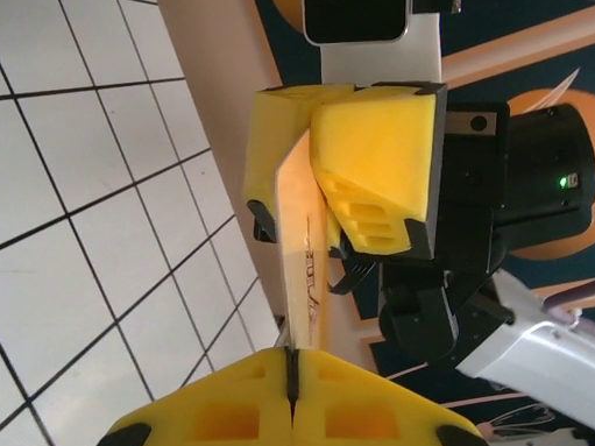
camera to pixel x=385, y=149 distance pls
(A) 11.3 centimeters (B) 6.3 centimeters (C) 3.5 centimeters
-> A
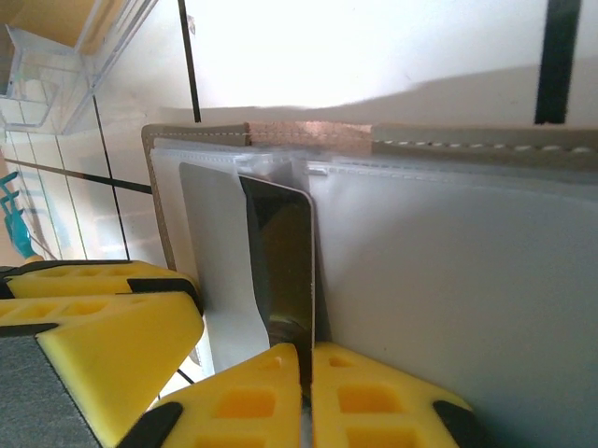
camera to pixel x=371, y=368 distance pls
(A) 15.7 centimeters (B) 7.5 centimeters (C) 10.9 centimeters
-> B
